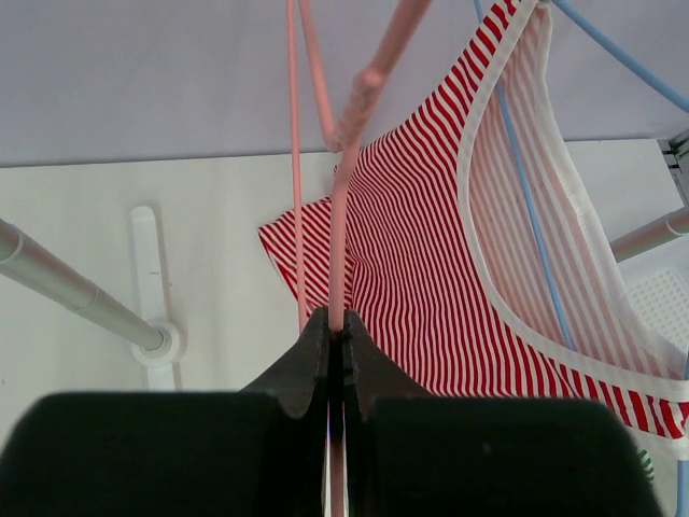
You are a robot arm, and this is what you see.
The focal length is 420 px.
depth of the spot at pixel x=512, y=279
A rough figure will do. That's 32 cm.
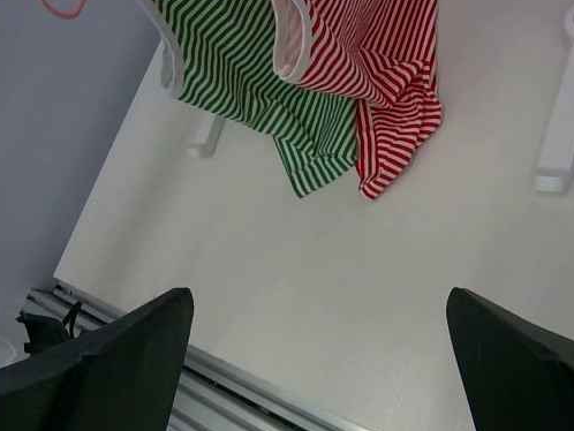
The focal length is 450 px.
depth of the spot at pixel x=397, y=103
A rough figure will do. That's 54 cm.
